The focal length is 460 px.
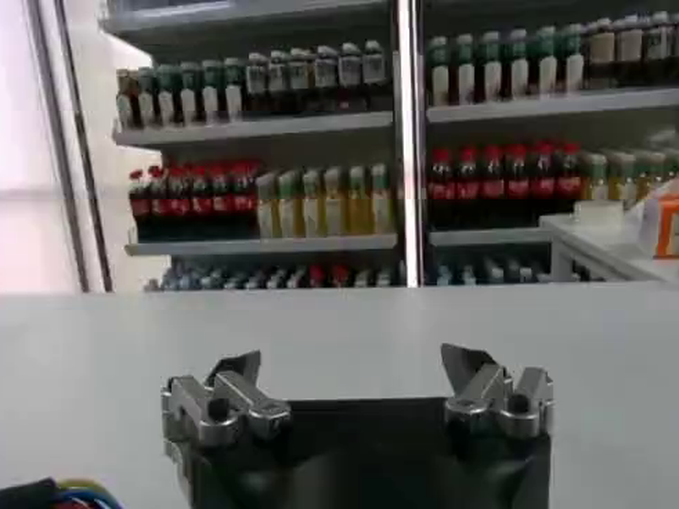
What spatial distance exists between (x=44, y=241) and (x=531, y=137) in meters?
2.257

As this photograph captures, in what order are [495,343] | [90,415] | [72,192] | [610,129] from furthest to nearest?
1. [72,192]
2. [610,129]
3. [495,343]
4. [90,415]

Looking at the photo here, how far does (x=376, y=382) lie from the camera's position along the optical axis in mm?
394

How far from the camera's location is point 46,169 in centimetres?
218.3

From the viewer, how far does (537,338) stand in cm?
45.8

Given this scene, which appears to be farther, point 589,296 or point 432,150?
point 432,150

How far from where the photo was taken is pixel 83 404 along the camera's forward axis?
1.277 feet

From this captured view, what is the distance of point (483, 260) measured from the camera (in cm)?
149.0

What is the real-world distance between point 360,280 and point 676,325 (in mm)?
1032

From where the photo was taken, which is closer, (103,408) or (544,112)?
(103,408)

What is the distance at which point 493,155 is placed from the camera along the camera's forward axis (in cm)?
133.0

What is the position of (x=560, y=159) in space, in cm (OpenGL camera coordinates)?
(62.8, 26.8, -129.5)

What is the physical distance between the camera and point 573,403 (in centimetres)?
34.1

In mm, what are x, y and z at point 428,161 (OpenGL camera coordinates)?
(257, 270, -1332)

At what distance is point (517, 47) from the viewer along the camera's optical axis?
127.4cm

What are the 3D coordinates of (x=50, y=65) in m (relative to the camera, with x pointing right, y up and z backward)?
(-1.294, 0.843, -2.054)

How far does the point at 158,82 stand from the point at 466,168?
994 millimetres

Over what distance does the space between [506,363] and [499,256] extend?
3.865 ft

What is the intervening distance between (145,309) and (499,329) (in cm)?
46.6

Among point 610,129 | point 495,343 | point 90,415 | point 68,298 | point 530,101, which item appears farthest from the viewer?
point 610,129

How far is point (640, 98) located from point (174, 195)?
4.533 feet

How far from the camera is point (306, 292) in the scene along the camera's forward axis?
0.659 meters
